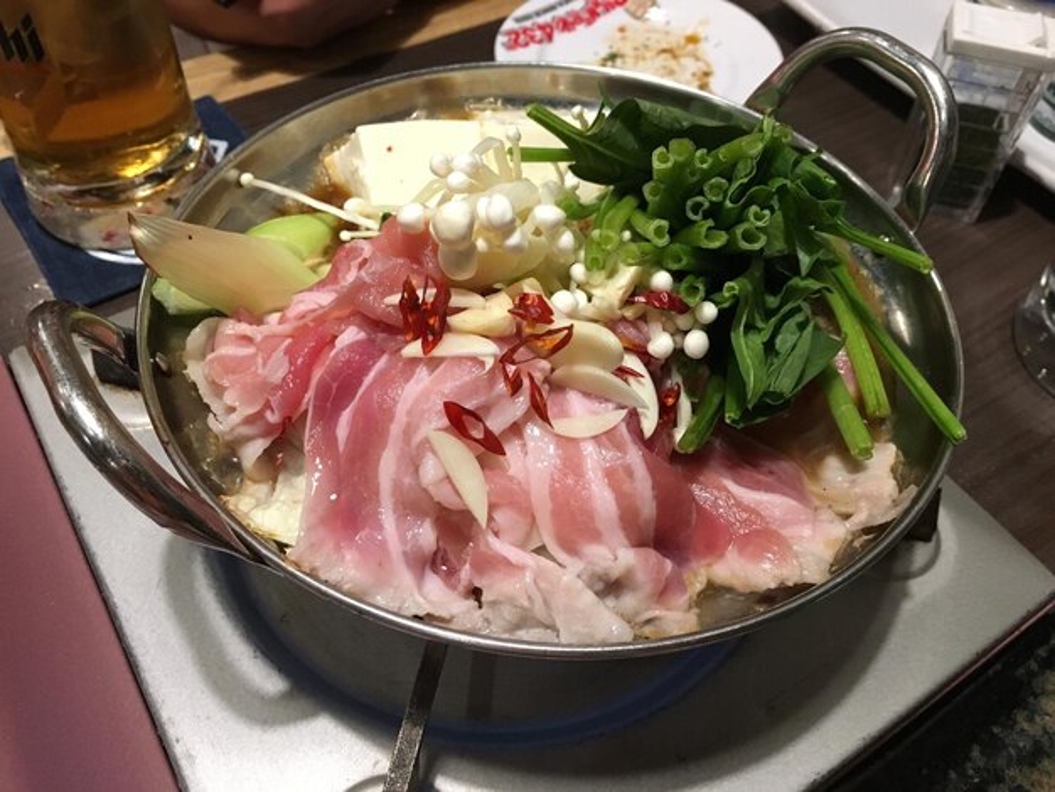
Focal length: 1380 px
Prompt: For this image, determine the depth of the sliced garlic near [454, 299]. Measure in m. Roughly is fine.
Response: That's 0.41 m.

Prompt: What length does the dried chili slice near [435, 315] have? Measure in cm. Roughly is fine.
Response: I make the dried chili slice near [435, 315] about 2 cm.

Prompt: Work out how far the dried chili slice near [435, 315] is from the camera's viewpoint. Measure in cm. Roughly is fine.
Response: Depth: 40 cm.

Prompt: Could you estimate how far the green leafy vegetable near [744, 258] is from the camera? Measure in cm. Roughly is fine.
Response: The depth is 42 cm.

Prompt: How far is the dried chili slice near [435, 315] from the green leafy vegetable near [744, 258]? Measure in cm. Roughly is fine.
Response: Roughly 10 cm.

